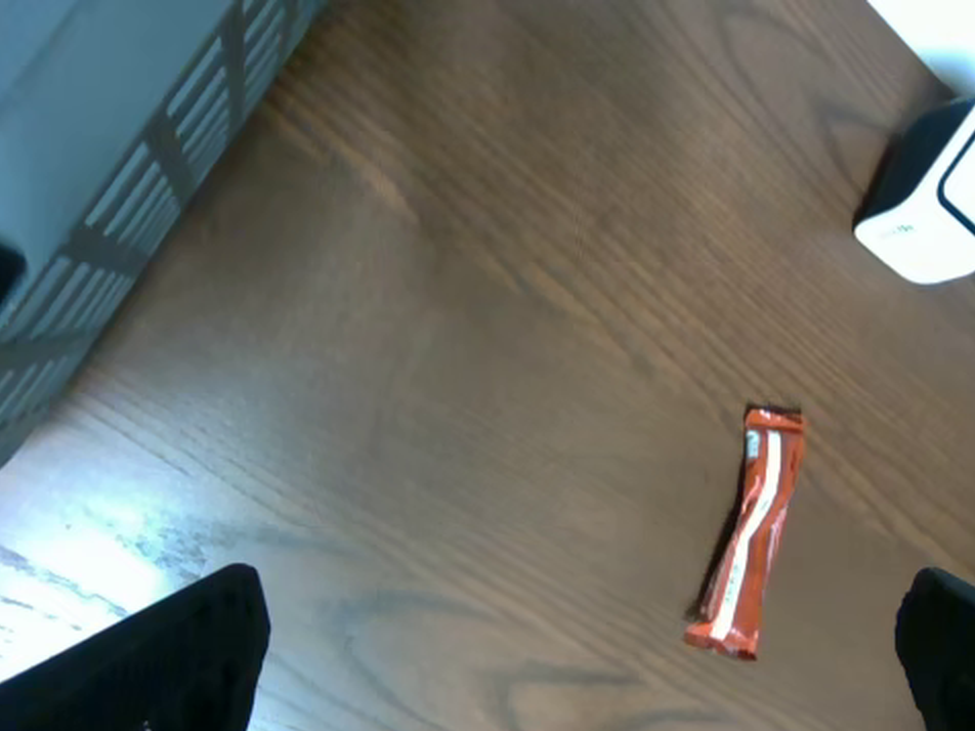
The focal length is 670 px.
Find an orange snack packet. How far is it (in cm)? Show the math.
Location: (726, 631)
Edges: (718, 653), (776, 410)
Apparent size = √((776 − 718)² + (653 − 410)²) = 250 px
Real size ≈ 17.7 cm
Depth = focal length × real size ÷ apparent size = 670 × 17.7 ÷ 250 = 47.4 cm
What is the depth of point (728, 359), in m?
0.479
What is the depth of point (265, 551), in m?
0.366
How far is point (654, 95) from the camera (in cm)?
45.0
